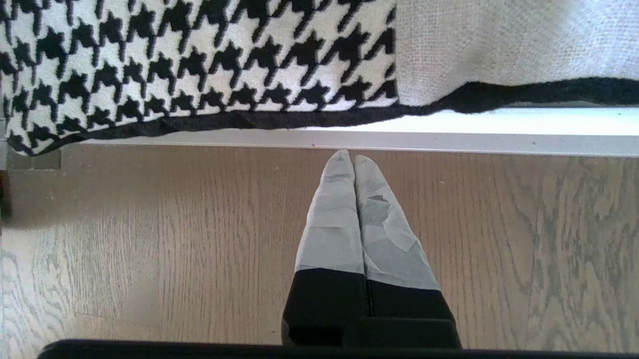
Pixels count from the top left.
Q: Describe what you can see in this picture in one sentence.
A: My closed gripper, its tips wrapped in pale tape, is over a wood-grained surface, with black-and-white houndstooth and plain pale fabric along the top.
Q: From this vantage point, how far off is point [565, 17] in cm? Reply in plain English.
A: Looks like 10.5 cm.
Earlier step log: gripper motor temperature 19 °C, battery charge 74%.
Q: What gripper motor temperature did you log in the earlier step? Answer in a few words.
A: 19 °C
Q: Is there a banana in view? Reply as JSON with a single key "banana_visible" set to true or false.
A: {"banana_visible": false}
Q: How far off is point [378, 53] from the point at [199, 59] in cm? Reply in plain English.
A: Best guess: 8.7 cm.
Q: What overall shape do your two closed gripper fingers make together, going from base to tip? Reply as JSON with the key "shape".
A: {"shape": "tapered wedge"}
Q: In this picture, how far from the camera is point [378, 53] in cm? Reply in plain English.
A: Point [378, 53] sits about 13.1 cm away.
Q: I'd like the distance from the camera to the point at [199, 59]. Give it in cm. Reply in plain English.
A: It's 15.7 cm away.
